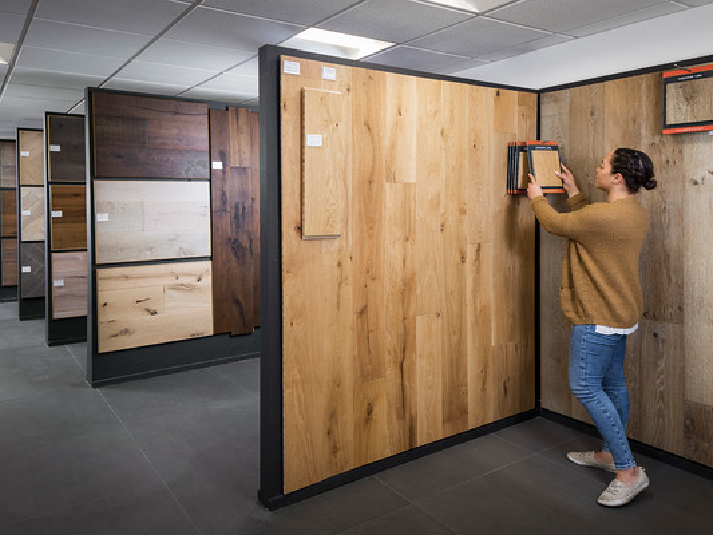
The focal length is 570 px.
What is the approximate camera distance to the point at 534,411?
139 inches

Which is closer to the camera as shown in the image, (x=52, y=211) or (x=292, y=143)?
(x=292, y=143)

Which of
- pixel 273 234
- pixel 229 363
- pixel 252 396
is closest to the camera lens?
pixel 273 234

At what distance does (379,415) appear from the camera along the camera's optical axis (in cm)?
283

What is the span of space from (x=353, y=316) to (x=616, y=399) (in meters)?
1.35

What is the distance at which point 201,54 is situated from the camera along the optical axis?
3.77 meters

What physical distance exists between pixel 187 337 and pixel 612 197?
3.38 meters

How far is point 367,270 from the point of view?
274cm

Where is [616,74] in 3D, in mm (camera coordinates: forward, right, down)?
(3032, 1393, -1037)

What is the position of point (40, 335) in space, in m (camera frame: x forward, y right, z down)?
(5.94, -3.31, 0.71)

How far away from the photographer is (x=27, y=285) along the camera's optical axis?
6657 millimetres

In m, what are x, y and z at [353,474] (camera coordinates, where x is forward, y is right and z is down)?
(2.75, -0.01, 1.01)

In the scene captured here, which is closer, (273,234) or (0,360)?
(273,234)

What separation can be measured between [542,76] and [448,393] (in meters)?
2.08

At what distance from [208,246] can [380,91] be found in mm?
2482

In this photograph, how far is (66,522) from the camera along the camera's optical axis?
7.86 feet

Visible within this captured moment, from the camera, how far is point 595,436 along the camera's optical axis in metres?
3.24

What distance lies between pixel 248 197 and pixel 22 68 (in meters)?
1.90

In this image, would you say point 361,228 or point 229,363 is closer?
point 361,228

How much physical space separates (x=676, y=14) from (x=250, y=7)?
215 centimetres

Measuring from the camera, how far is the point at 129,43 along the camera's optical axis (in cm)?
353

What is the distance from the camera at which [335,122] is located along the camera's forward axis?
2557 millimetres

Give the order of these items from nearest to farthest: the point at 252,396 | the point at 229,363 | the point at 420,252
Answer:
the point at 420,252
the point at 252,396
the point at 229,363
